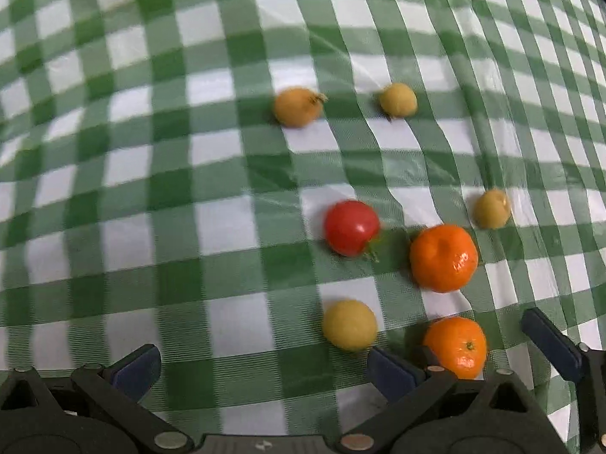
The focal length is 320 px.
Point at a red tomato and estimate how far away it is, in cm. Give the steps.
Location: (351, 224)
Edge pixels: (329, 210), (368, 241)
Size in the image = √((368 − 329)² + (241 − 210)²) = 50 px
Actual size ≈ 2.6 cm
Distance = focal length × actual size / size in the image = 320 × 2.6 / 50 = 16.6 cm
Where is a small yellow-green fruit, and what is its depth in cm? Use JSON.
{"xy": [349, 324], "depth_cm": 14.7}
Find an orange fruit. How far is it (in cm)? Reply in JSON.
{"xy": [444, 254], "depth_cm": 14.5}
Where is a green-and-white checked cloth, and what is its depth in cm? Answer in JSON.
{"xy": [123, 197], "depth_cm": 18.2}
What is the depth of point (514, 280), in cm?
16.4
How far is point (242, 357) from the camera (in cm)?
15.9
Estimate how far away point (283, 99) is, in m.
0.180
